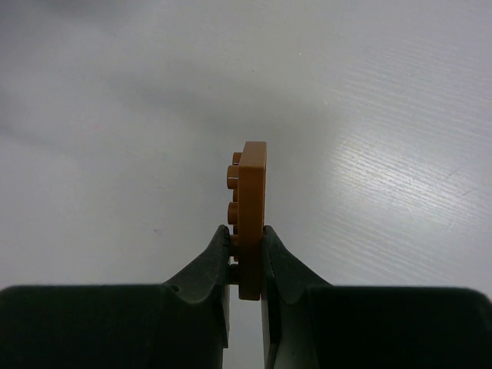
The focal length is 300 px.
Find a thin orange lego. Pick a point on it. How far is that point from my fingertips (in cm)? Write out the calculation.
Where the fingertips would meet: at (245, 234), depth ≈ 14.9 cm
Thin orange lego: at (254, 181), depth ≈ 11.2 cm
Ahead = object depth − fingertip depth = 11.2 − 14.9 = -3.7 cm
Right of the fingertips ≈ 0.4 cm
Down from the fingertips ≈ -2.5 cm
Total distance = √(ahead² + right² + down²) = √((-3.7)² + 0.4² + (-2.5)²) = 4.5 cm
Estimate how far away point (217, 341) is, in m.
0.072
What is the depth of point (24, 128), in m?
0.286
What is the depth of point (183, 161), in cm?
25.7
